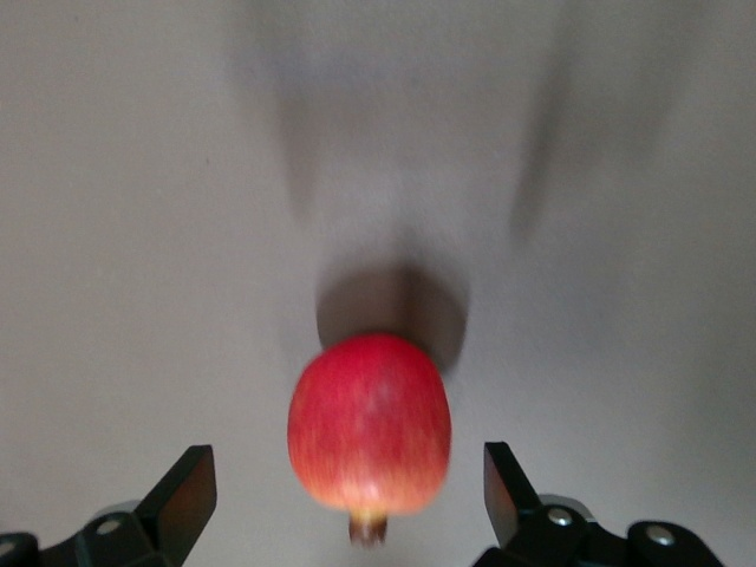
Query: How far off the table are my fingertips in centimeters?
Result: Approximately 7.3 cm
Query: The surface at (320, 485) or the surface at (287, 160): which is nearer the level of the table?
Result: The surface at (287, 160)
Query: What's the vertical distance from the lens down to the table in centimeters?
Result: Approximately 17.9 cm
